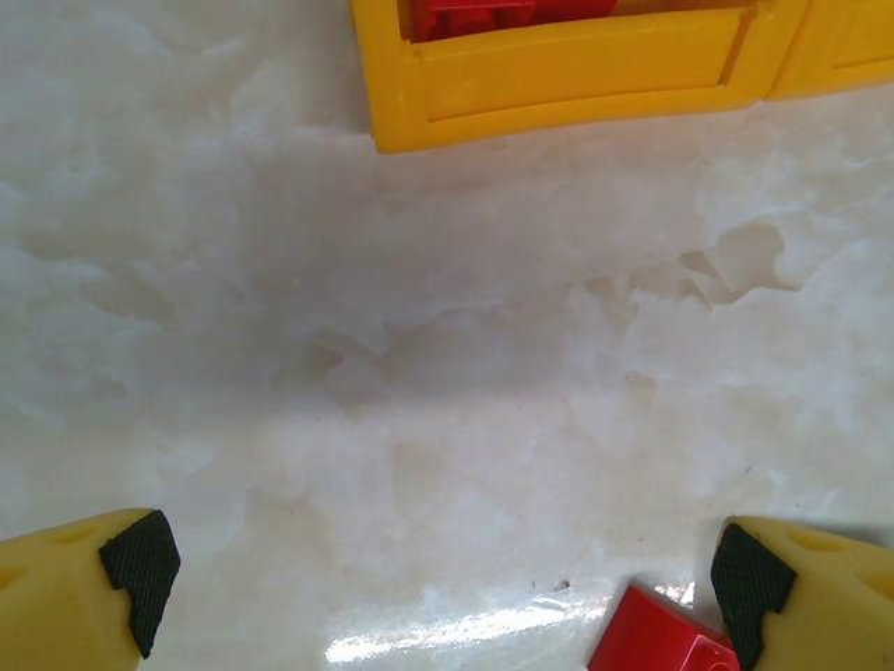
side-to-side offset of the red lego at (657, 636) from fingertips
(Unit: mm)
About 69 millimeters right, I think.
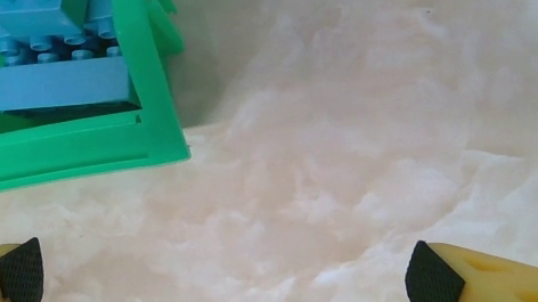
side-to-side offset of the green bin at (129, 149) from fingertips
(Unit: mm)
About 36 millimeters left, I think.
